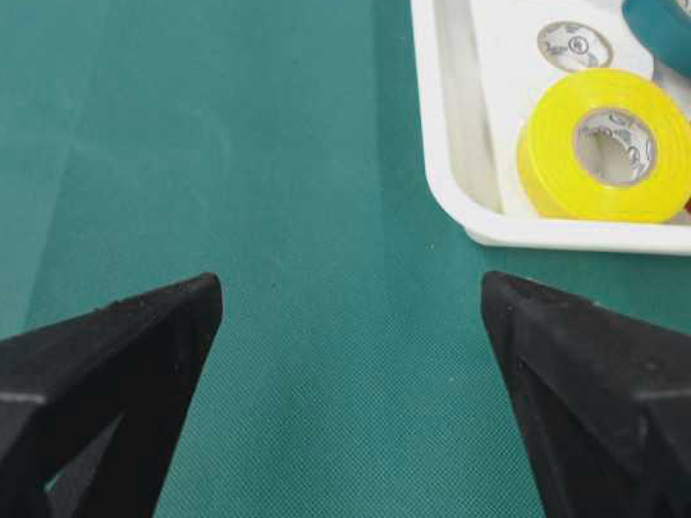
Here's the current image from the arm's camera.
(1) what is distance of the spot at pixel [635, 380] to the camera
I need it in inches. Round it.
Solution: 4 in
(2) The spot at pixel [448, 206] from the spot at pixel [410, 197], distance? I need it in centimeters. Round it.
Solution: 5 cm
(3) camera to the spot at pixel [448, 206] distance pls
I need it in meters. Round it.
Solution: 0.30 m
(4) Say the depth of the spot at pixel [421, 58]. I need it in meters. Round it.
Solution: 0.35 m
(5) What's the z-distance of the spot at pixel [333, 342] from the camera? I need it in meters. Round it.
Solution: 0.31 m
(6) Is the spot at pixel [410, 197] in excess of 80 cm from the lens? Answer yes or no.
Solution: no
